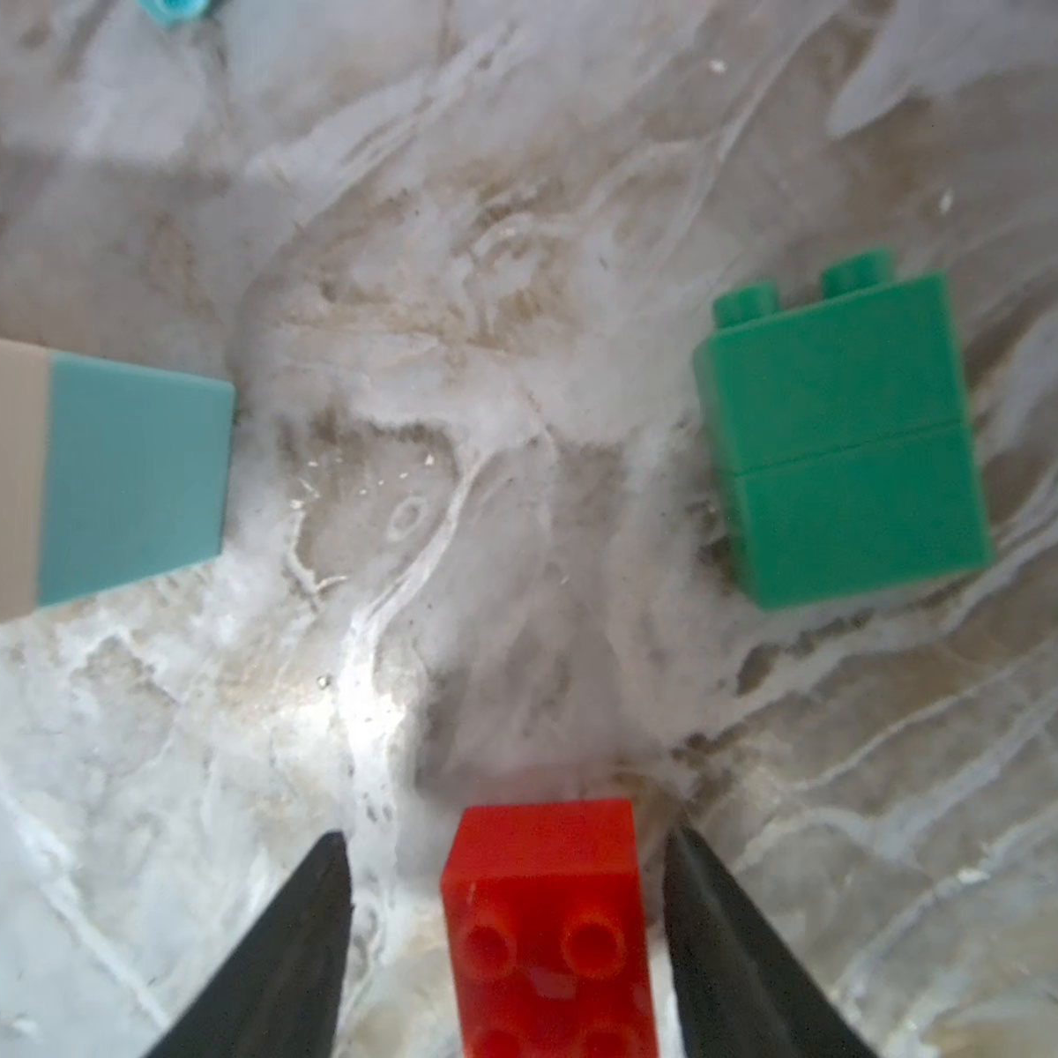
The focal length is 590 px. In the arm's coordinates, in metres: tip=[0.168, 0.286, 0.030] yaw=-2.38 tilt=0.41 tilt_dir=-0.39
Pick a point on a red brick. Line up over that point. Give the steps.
Red brick: pixel (543, 915)
Spot straight below the gripper: (514, 864)
Gap right in the image ~ 0.005 m
Gap up in the image ~ -0.006 m
Image right, in the arm's axes = (cos(yaw), sin(yaw)) = (cos(-2.38), sin(-2.38)) = (-0.724, -0.690)
Image up, in the arm's axes = (-sin(yaw), cos(yaw)) = (0.690, -0.724)
Move = gap right * image right + gap up * image up = 0.005 * (-0.724, -0.690) + (-0.006) * (0.690, -0.724) = (-0.008, 0.001) m
New position = tip + move = (0.168, 0.286) + (-0.008, 0.001) = (0.160, 0.287) m
Distance to move = sqrt((-0.008)**2 + 0.001**2) = 0.008 m
Lined up before moving (within 0.02 m)? 0.008 < 0.02, so yes
